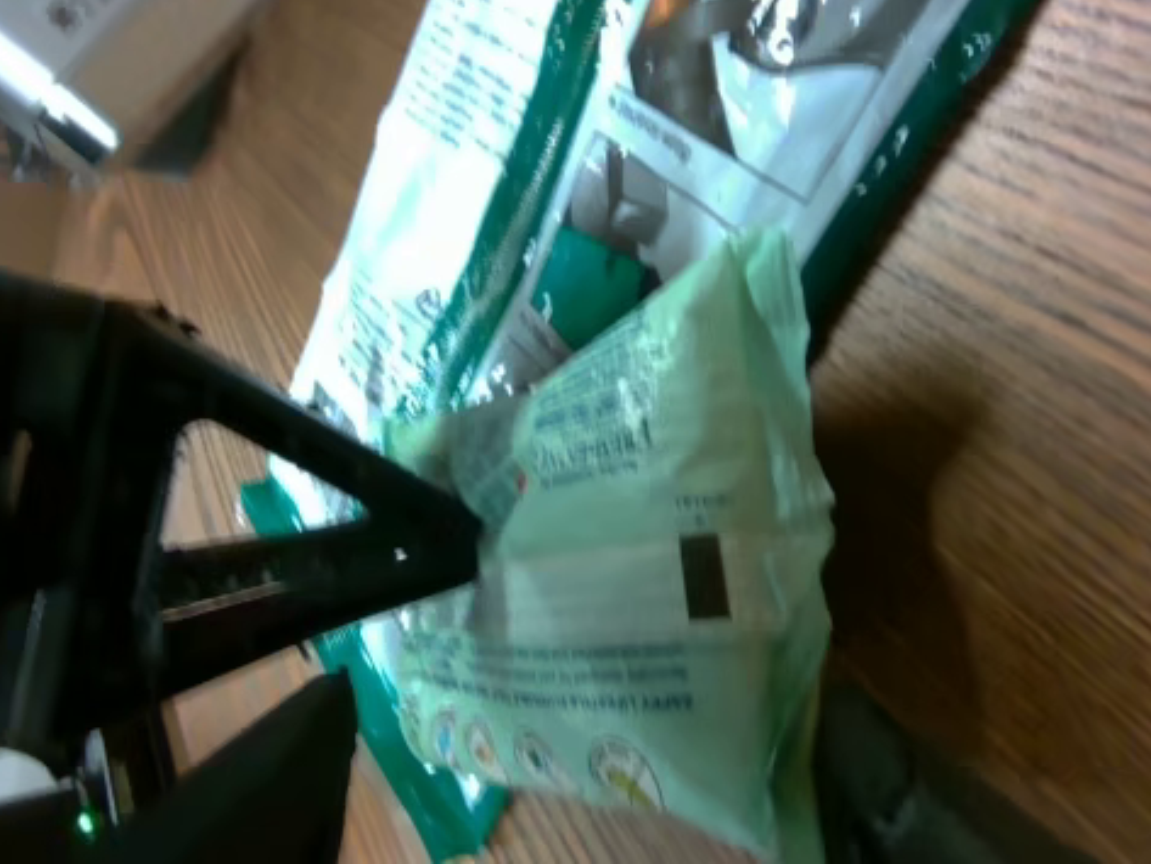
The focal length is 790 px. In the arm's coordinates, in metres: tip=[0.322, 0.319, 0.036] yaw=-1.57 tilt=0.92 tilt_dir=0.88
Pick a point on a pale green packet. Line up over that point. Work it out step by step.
Pale green packet: at (604, 677)
Where the gripper would land: (666, 692)
Offset right in the picture ≈ -0.012 m
Offset up in the picture ≈ 0.000 m
Picture right, in the arm's axes = (cos(yaw), sin(yaw)) = (cos(-1.57), sin(-1.57)) = (0.001, -1.000)
Picture up, in the arm's axes = (-sin(yaw), cos(yaw)) = (1.000, 0.001)
Move = offset right × picture right + offset up × picture up = -0.012 × (0.001, -1.000) + 0.000 × (1.000, 0.001) = (0.000, 0.012) m
Target = tip + move = (0.322, 0.319) + (0.000, 0.012) = (0.322, 0.331) m
Distance to move = √(0.000² + 0.012²) = 0.012 m
Lined up already (within 0.02 m)? 0.012 < 0.02, so yes
